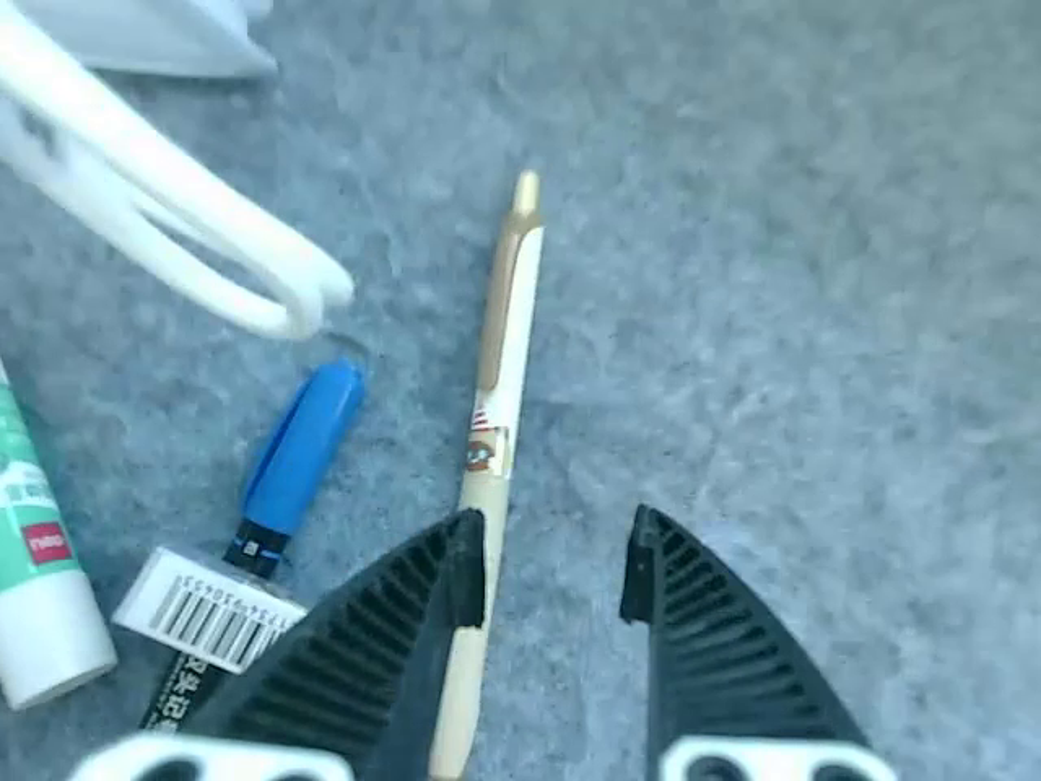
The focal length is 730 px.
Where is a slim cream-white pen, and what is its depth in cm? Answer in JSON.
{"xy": [514, 272], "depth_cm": 17.7}
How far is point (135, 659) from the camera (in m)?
0.162
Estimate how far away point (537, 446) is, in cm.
17.4
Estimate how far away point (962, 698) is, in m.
0.166
